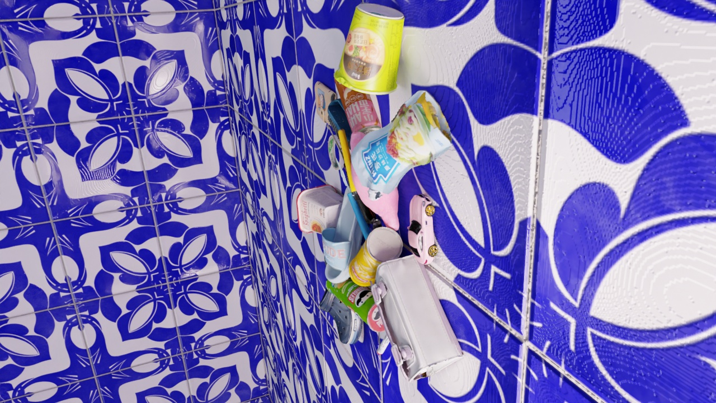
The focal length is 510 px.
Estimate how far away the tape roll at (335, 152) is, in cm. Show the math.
Edges: (331, 135), (338, 169)
Real span across the view ≈ 8.7 cm
Apparent span = √((338 − 331)² + (169 − 135)²) = 35 px
Distance = focal length × real span ÷ apparent span = 510 × 8.7 ÷ 35 = 126.8 cm
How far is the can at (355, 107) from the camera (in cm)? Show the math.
Edges: (337, 80), (356, 132)
Real span across the view ≈ 11.0 cm
Apparent span = √((356 − 337)² + (132 − 80)²) = 55 px
Distance = focal length × real span ÷ apparent span = 510 × 11.0 ÷ 55 = 102.0 cm
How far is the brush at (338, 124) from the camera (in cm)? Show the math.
Edges: (333, 100), (348, 144)
Real span across the view ≈ 10.0 cm
Apparent span = √((348 − 333)² + (144 − 100)²) = 46 px
Distance = focal length × real span ÷ apparent span = 510 × 10.0 ÷ 46 = 110.9 cm
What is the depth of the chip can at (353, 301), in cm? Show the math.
Edges: (328, 280), (384, 331)
Real span across the view ≈ 17.4 cm
Apparent span = √((384 − 328)² + (331 − 280)²) = 76 px
Distance = focal length × real span ÷ apparent span = 510 × 17.4 ÷ 76 = 116.8 cm
